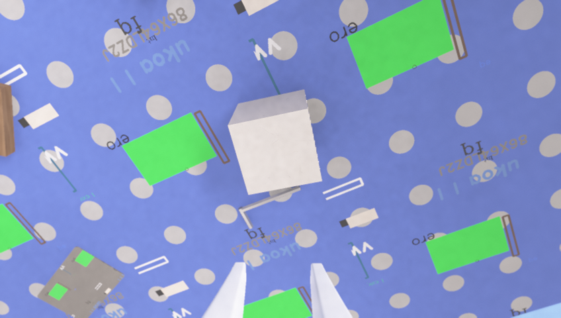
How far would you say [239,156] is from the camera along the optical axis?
0.793 feet

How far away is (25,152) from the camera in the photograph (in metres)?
0.30

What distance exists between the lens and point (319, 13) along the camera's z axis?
0.25 m

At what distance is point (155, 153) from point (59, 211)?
11.2 cm

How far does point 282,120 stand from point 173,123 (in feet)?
0.34

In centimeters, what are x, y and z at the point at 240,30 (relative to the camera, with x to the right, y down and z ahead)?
(-2.9, -9.2, 25.9)

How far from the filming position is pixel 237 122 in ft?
0.77

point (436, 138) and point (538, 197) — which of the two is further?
point (538, 197)

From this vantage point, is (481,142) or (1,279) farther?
(1,279)

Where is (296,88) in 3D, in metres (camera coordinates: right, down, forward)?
(0.012, -0.054, 0.275)

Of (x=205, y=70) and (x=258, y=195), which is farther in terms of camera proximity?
(x=258, y=195)

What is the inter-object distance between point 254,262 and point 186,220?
0.08 meters

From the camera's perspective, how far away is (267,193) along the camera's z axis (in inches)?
12.33

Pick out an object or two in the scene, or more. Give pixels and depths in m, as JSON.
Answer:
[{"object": "card", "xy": [80, 284], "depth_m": 0.359}, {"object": "cube", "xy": [275, 142], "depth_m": 0.237}, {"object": "hex key", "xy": [264, 201], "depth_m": 0.312}]

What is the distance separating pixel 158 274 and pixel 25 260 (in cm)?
12.9

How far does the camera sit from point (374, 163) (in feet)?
0.98

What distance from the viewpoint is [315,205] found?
0.32m

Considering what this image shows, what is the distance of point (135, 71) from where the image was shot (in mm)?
272
